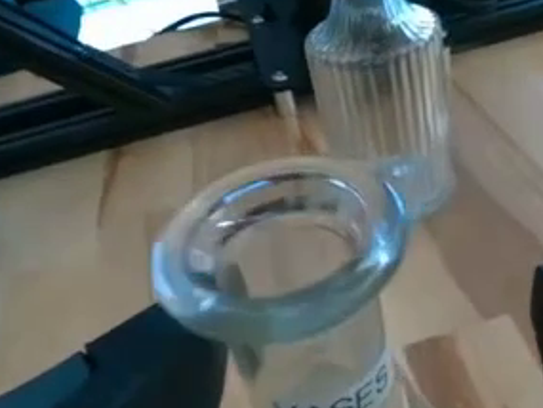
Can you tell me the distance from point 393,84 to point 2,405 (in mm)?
224

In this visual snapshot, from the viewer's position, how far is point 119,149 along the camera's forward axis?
0.42 meters

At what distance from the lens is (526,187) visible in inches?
11.55

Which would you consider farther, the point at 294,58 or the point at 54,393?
the point at 294,58

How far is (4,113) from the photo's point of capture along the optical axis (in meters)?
0.46

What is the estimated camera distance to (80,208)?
0.37 metres

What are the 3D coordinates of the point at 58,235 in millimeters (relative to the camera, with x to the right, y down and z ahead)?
(-117, 17, 354)

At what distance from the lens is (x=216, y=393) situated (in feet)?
0.31

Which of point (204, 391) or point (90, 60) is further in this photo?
point (90, 60)

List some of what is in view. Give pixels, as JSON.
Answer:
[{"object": "clear cone-shaped vase", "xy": [275, 258]}]

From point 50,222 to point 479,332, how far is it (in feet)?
0.81

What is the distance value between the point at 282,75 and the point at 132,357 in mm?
333

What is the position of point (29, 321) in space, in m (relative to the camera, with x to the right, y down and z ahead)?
(-0.113, 0.055, 0.303)

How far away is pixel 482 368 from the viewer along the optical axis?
222 mm

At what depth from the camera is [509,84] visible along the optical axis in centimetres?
36.9

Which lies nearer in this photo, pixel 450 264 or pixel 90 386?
pixel 90 386

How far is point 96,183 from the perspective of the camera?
0.39m
